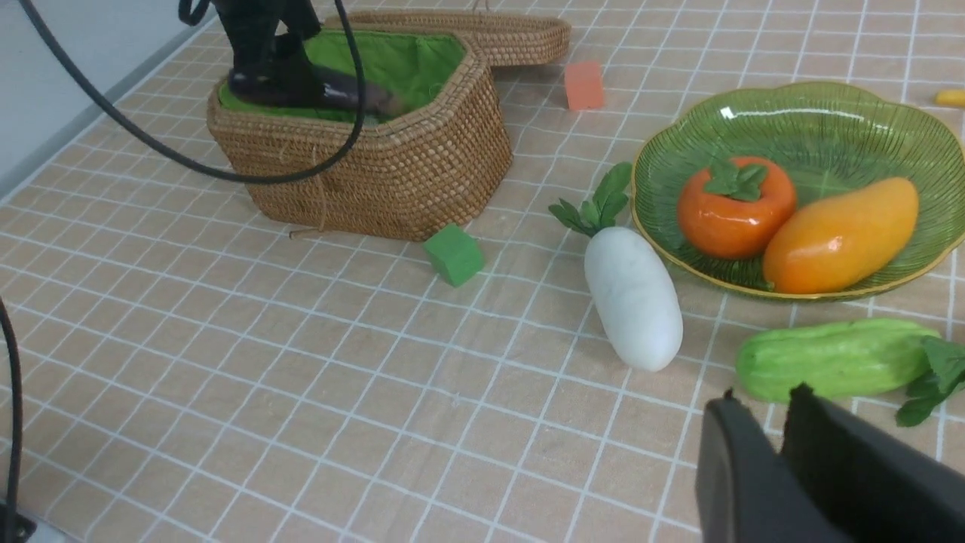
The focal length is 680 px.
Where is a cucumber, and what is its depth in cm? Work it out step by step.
Pixel: (856, 357)
Endpoints: (834, 322), (843, 397)
Span in the image = sqrt((843 - 834)^2 + (397 - 322)^2) = 76 px
Actual span ≈ 4.6 cm
Depth = focal length * actual span / span in the image = 680 * 4.6 / 76 = 41.2 cm
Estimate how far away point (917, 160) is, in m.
0.542
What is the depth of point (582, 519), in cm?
43.2
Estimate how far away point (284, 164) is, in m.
0.601
